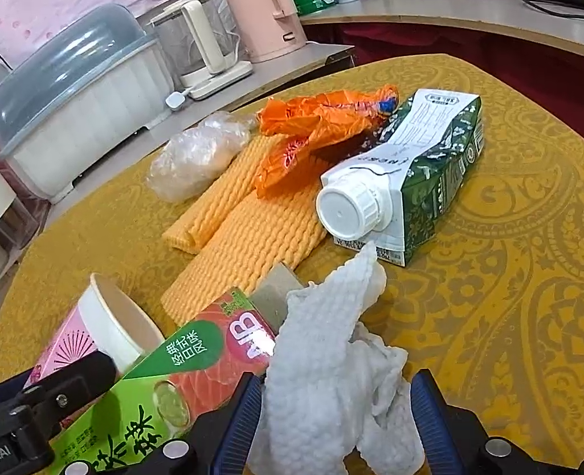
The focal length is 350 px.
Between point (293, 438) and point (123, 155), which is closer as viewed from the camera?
point (293, 438)

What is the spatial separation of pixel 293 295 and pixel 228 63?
0.683 meters

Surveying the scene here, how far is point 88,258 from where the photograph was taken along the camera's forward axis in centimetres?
32.7

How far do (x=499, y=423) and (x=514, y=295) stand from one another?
0.197 feet

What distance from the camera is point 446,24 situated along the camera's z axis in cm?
43.6

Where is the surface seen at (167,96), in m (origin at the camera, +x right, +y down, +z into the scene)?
(-0.261, -0.297, 0.660)

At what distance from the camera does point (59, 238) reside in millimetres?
423

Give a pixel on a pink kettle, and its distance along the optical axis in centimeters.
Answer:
[265, 12], 66.9 centimeters

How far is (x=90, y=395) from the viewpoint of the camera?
0.401ft

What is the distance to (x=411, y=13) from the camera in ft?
1.631

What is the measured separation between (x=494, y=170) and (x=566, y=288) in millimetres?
98

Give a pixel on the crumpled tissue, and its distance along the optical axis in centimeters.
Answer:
(333, 395), 10.2 centimeters

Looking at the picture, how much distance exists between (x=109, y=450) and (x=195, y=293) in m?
0.098

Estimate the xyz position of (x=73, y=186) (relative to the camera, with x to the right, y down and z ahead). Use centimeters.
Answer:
(-46.5, -12.4, 64.2)

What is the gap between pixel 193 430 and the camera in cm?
8.2

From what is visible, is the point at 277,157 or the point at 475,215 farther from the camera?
the point at 277,157

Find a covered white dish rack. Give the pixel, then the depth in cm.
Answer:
(83,98), 55.0 cm

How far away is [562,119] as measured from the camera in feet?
1.375

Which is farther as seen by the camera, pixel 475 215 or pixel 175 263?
pixel 175 263

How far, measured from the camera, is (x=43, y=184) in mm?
588
